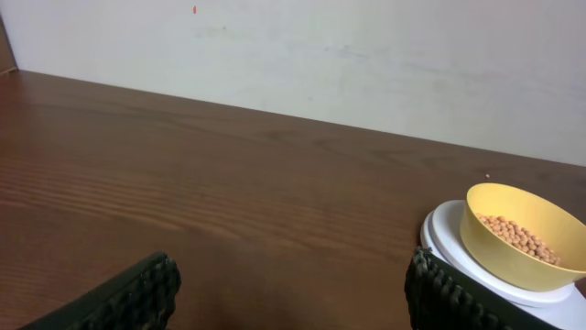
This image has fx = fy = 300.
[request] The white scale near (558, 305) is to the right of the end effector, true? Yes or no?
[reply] yes
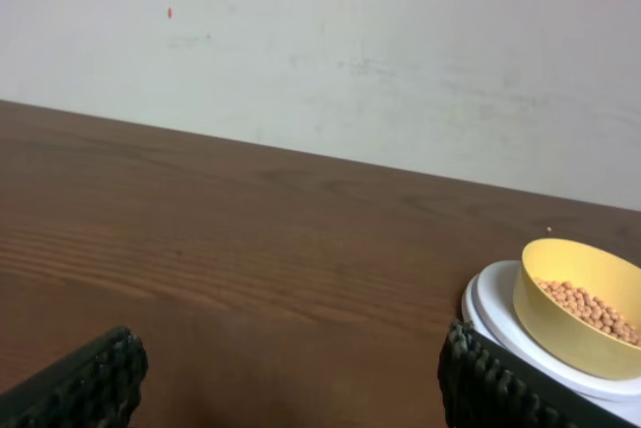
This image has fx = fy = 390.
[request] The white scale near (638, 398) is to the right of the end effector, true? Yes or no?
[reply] yes
